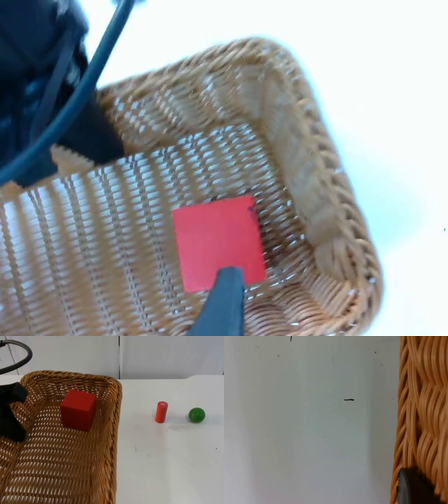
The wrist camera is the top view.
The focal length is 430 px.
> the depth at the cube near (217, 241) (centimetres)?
approximately 29.1 centimetres
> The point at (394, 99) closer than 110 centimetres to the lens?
yes
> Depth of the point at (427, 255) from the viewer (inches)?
approximately 17.6 inches
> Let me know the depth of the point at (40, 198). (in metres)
approximately 0.438 metres
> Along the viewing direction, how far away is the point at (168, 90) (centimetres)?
approximately 34.7 centimetres
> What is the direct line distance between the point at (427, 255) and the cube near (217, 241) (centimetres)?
approximately 26.9 centimetres
